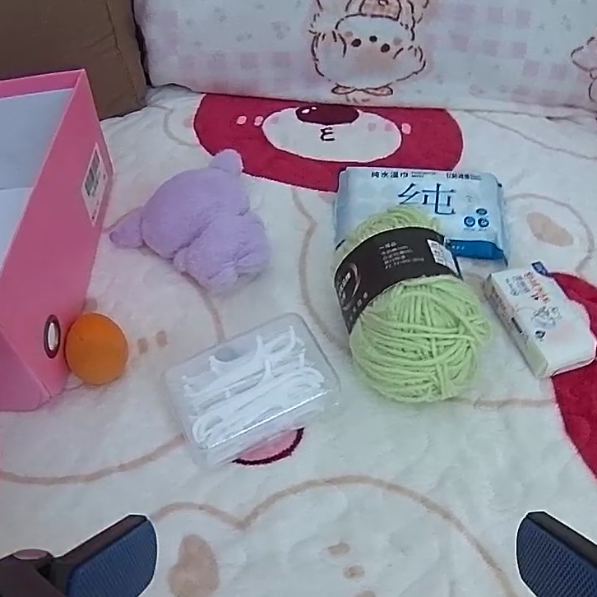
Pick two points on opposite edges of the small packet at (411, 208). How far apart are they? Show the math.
Physical size ≈ 12.0 cm
Opposite edges: (335, 201), (504, 218)
Size in pixels = √((504 - 335)² + (218 - 201)²) = 170 px
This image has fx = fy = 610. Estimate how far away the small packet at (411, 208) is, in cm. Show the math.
Depth = focal length · physical size / size in pixels = 610 · 12.0 / 170 = 43.1 cm
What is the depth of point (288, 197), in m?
0.44
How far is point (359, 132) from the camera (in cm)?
47.5
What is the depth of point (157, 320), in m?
0.38
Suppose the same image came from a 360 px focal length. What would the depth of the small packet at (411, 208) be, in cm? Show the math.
Depth = focal length · physical size / size in pixels = 360 · 12.0 / 170 = 25.4 cm
